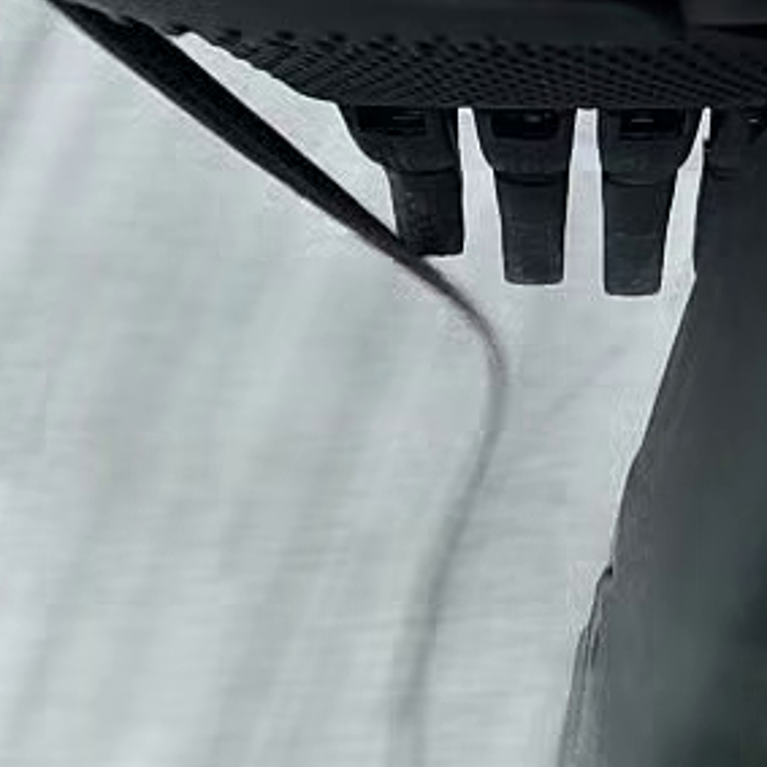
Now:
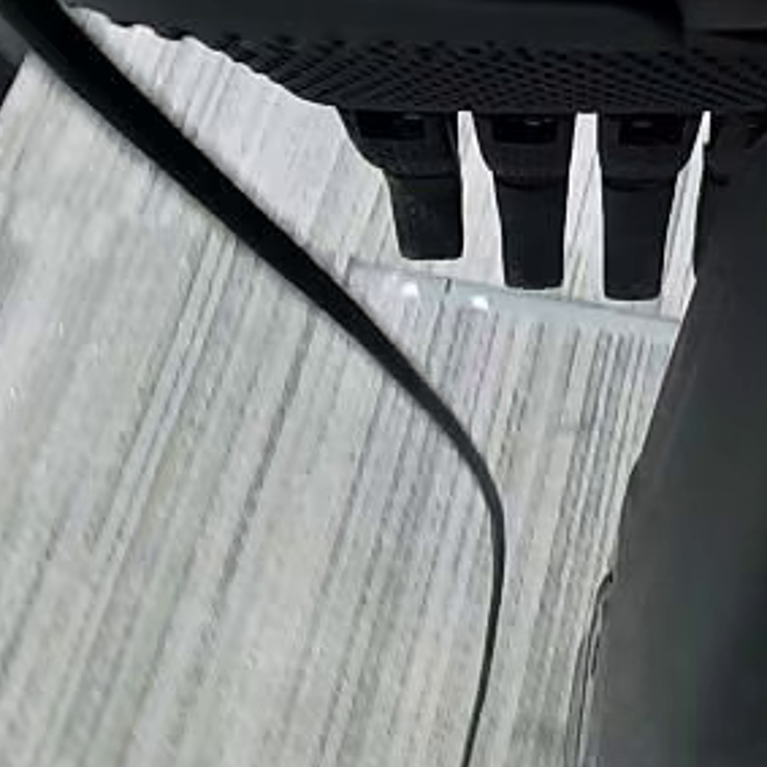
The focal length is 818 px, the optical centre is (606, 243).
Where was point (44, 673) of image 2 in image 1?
[49, 374]
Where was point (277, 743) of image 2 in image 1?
[238, 454]
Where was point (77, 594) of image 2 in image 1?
[77, 313]
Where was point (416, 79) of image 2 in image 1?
on the gripper
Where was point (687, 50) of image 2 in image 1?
on the gripper
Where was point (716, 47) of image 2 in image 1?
on the gripper
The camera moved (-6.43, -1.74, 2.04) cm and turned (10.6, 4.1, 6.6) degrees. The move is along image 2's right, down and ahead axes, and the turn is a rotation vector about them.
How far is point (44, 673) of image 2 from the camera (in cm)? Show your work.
In image 1: (49, 374)
Lens distortion: small
Corrected for the turn = (49, 374) rotated by (-10.6, -4.1, -6.6) degrees = (-47, 624)
Disparity in x = -47 − 44 = -91 px
Pixels from centre = -47 − 606 = -653 px
Depth = (focal length × move right − pixels from centre × move ahead) / disparity = (818 × (-6.43) − (-653) × 2.04) / (-91) = (-5259.74 − (-1332.12)) / (-91) = -3927.62 / (-91) = 43.2 cm
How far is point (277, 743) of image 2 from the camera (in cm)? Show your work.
In image 1: (238, 454)
Lens distortion: small
Corrected for the turn = (238, 454) rotated by (-10.6, -4.1, -6.6) degrees = (173, 688)
Disparity in x = 173 − 277 = -104 px
Pixels from centre = 173 − 606 = -433 px
Depth = (focal length × move right − pixels from centre × move ahead) / disparity = (818 × (-6.43) − (-433) × 2.04) / (-104) = (-5259.74 − (-883.32)) / (-104) = -4376.42 / (-104) = 42.1 cm
